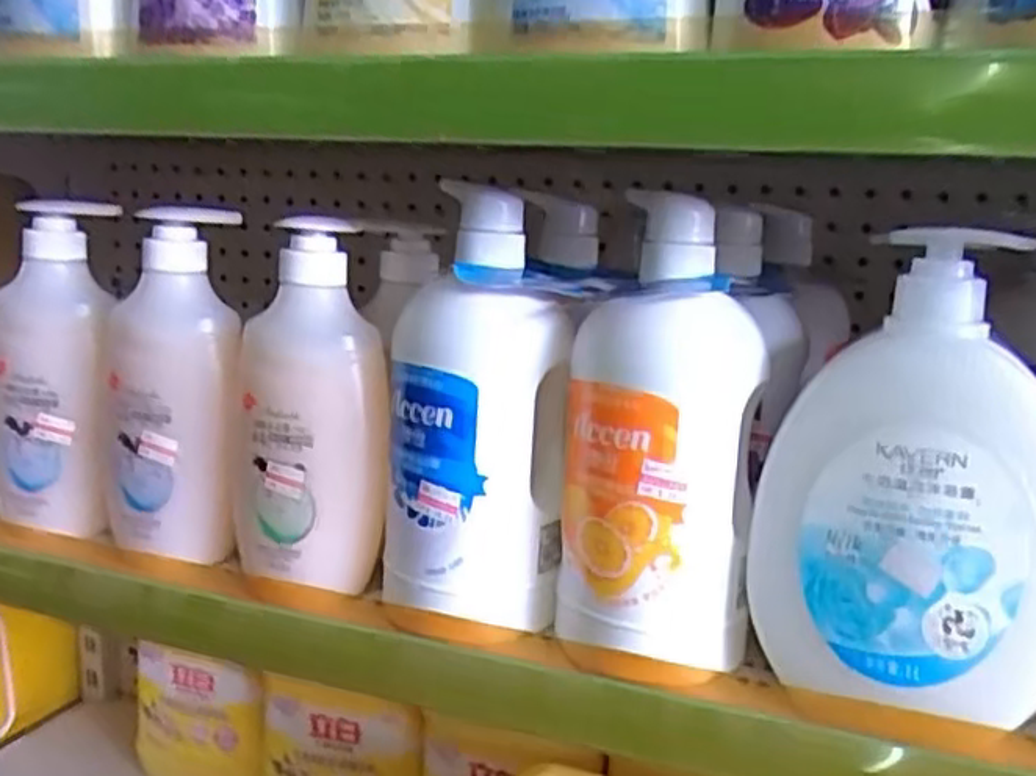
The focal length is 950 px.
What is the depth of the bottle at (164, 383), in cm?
56.9
